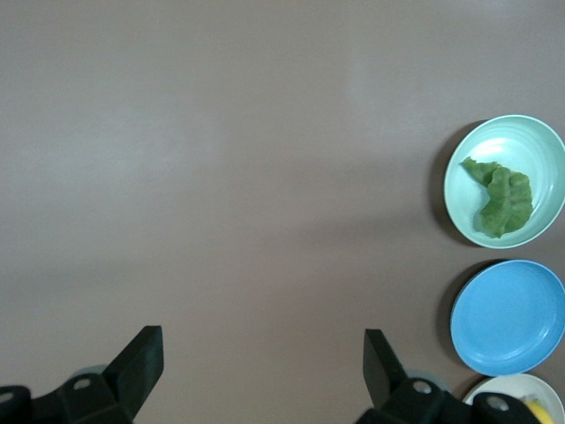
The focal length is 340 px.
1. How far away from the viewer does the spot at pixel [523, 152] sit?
20.4 inches
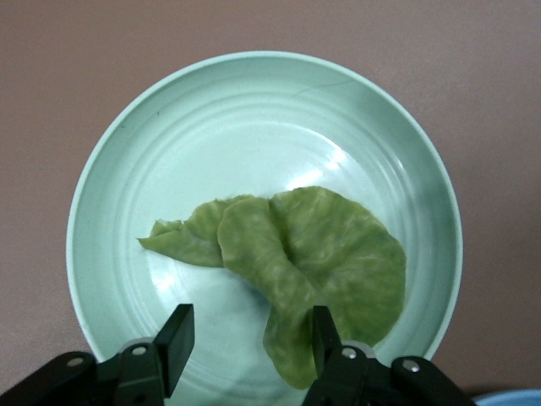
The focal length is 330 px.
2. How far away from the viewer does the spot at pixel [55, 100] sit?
7.6 inches
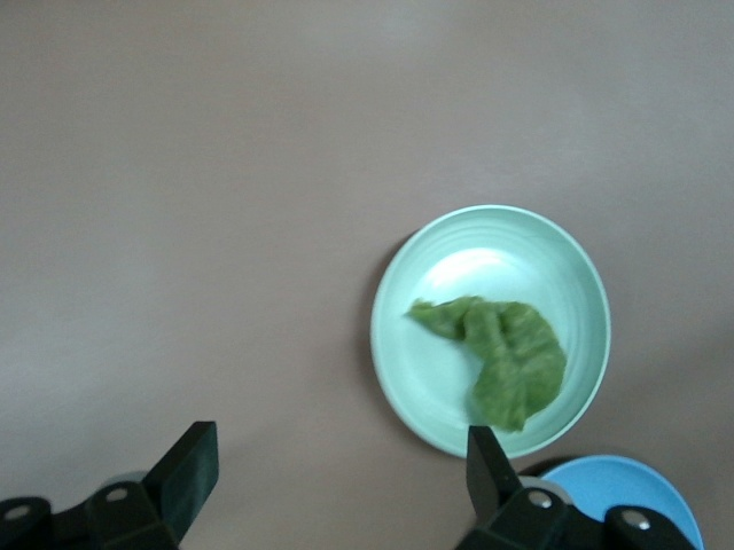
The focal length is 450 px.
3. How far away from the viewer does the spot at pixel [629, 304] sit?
15.5 inches
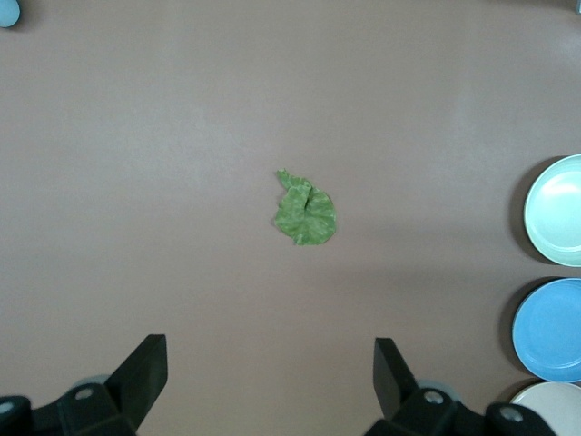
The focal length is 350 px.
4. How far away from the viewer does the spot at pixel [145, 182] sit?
24.9 inches
